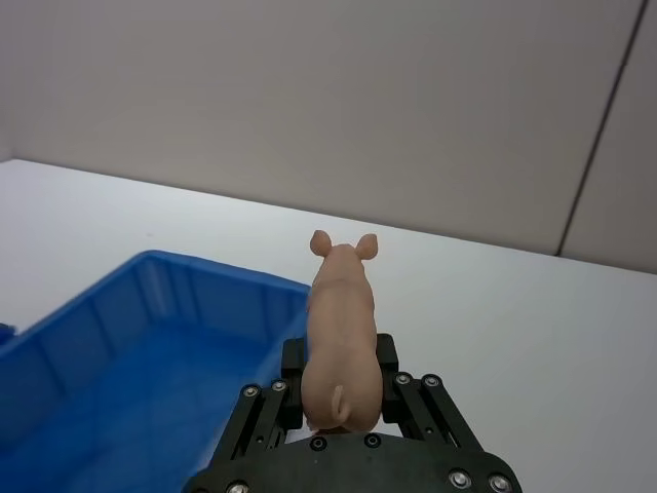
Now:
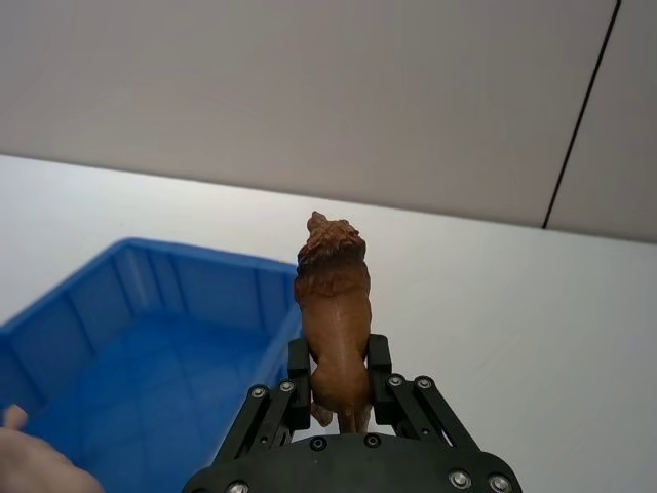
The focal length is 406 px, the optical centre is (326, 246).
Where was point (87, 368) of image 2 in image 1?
[105, 369]
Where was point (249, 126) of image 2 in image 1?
[271, 147]
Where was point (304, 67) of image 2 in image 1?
[324, 93]
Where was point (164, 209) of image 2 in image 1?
[188, 222]
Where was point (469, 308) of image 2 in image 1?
[472, 332]
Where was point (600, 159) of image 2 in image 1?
[613, 189]
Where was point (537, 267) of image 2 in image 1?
[545, 294]
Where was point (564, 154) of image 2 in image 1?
[576, 183]
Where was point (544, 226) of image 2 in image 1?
[558, 254]
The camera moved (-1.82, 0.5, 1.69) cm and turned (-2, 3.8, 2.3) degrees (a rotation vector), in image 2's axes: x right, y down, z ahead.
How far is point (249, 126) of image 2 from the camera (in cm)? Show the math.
In image 1: (271, 147)
Lens distortion: small
Without the rotation = (271, 147) rotated by (2, -3.8, -2.3) degrees = (238, 133)
Shift in x = 238 - 249 = -11 px
Pixels from centre = 238 - 326 = -88 px
Depth = (focal length × move right - pixels from centre × move ahead) / shift = (406 × (-1.82) - (-88) × 1.69) / (-11) = (-738.92 - (-148.72)) / (-11) = -590.2 / (-11) = 53.7 cm
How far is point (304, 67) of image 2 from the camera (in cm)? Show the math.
In image 1: (324, 93)
Lens distortion: small
Without the rotation = (324, 93) rotated by (2, -3.8, -2.3) degrees = (290, 77)
Shift in x = 290 - 304 = -14 px
Pixels from centre = 290 - 326 = -36 px
Depth = (focal length × move right - pixels from centre × move ahead) / shift = (406 × (-1.82) - (-36) × 1.69) / (-14) = (-738.92 - (-60.84)) / (-14) = -678.08 / (-14) = 48.4 cm
